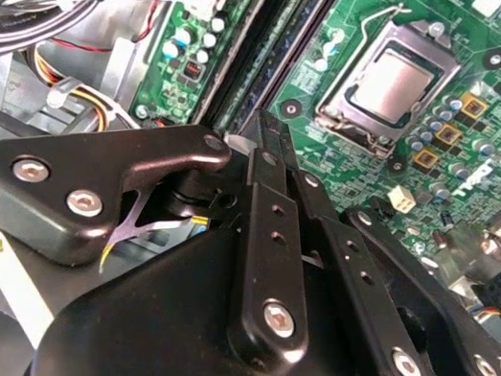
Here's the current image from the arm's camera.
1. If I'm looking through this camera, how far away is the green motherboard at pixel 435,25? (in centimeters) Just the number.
18.2
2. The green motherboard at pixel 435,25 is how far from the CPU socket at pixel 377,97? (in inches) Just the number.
1.7
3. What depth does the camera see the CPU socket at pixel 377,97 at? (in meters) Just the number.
0.201
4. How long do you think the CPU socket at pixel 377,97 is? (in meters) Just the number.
0.067
